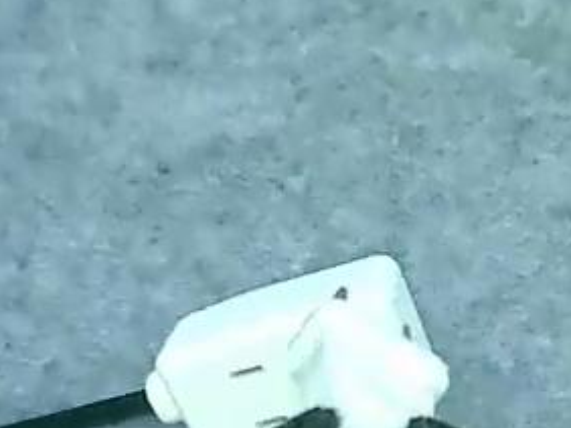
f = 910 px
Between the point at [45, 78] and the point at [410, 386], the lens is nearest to the point at [410, 386].
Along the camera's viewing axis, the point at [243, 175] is 7.1 inches out.
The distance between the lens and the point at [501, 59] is 6.4 inches.
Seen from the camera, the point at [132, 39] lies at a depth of 6.8 inches.
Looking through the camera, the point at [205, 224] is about 7.3 inches away.
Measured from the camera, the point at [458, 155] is 6.8 inches away.
